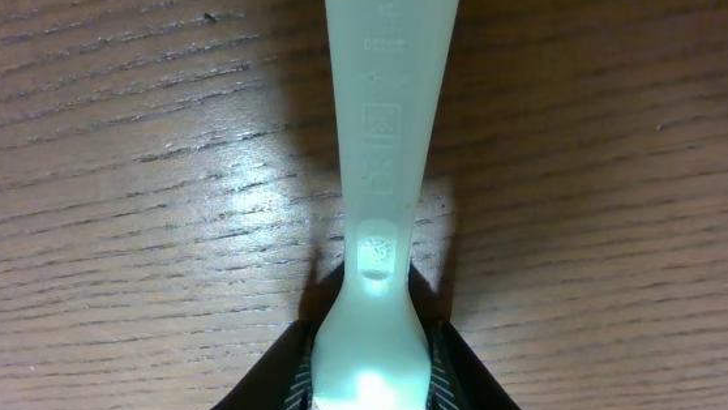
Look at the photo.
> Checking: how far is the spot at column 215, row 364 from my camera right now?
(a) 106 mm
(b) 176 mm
a
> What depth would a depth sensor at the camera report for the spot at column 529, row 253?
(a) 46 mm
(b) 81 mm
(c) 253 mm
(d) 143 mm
b
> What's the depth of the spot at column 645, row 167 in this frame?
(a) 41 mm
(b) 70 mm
b
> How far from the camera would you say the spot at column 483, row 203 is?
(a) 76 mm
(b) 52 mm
a
